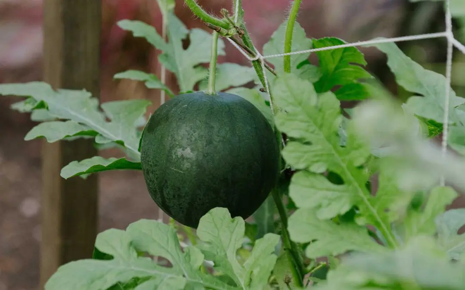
The true width of the dark green watermelon at pixel (208, 156) is 149 millimeters.
Taking its longest dimension, the watermelon leaf at pixel (325, 156) measures about 195 millimeters.
The camera depth at the dark green watermelon at pixel (208, 156) is 730 millimeters.
In real life, the green vine at pixel (213, 64) is about 73 millimeters long.
